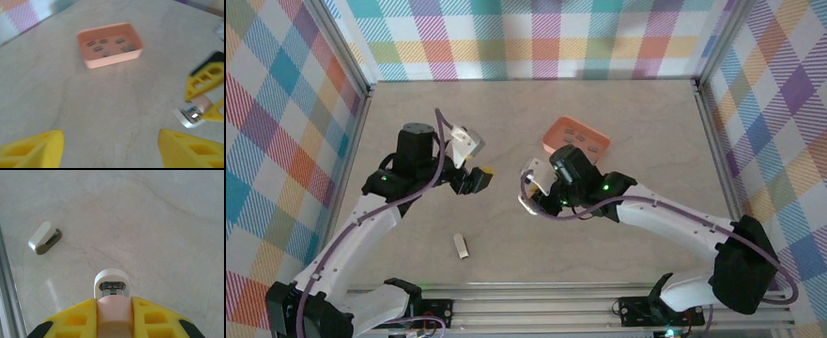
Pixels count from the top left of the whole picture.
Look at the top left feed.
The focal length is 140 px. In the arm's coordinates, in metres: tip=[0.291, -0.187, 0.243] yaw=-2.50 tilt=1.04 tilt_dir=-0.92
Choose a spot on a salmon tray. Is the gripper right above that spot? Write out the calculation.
Salmon tray: at (113, 60)
Where the gripper would land: (112, 162)
Error right in the image ~ 0.008 m
Error up in the image ~ 0.255 m
Image right, in the arm's axes = (cos(yaw), sin(yaw)) = (cos(-2.50), sin(-2.50)) = (-0.801, -0.598)
Image up, in the arm's axes = (-sin(yaw), cos(yaw)) = (0.598, -0.801)
Move = error right * image right + error up * image up = 0.008 * (-0.801, -0.598) + 0.255 * (0.598, -0.801) = (0.146, -0.209) m
New position = tip + move = (0.291, -0.187) + (0.146, -0.209) = (0.437, -0.396) m
Length of the move = sqrt(0.146**2 + (-0.209)**2) = 0.255 m
Lined up (within 0.02 m)? 0.255 >= 0.02, so no
